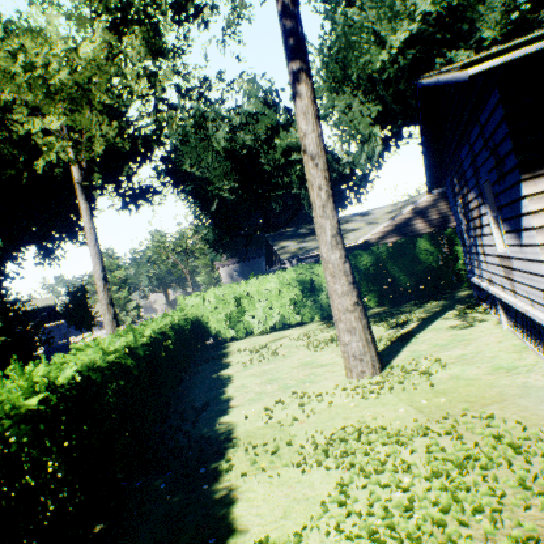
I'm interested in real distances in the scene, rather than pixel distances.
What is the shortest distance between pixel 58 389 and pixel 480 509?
14.4 ft

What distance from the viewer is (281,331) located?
69.1ft

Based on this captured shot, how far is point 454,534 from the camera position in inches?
147

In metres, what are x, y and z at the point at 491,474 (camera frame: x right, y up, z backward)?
(2.35, -2.18, -4.55)

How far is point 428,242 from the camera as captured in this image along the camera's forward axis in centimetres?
1976

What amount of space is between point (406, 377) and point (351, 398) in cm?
127

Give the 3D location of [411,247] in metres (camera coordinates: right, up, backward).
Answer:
(6.54, 1.13, -19.99)

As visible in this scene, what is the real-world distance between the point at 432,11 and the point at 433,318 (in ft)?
58.0

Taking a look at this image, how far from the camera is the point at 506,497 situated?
4.10 metres

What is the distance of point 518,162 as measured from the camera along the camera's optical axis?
5974 millimetres

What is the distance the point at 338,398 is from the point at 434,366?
2238 mm

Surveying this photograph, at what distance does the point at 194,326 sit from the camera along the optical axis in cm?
2059

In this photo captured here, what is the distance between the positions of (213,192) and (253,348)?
104 feet

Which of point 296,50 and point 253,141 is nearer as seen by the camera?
point 296,50

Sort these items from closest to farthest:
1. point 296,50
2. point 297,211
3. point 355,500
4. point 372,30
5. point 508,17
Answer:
point 355,500 < point 296,50 < point 508,17 < point 372,30 < point 297,211

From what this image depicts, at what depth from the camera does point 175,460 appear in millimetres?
7089

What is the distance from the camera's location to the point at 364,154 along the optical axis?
33.1 m

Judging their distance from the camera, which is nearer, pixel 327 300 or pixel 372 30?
pixel 327 300

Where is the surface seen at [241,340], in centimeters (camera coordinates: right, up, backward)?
(-161, -354, -2141)

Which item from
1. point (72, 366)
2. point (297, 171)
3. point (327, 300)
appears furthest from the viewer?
point (297, 171)

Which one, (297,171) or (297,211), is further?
(297,211)

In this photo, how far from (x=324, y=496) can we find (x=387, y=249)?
16.3 m

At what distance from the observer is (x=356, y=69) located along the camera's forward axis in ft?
87.4
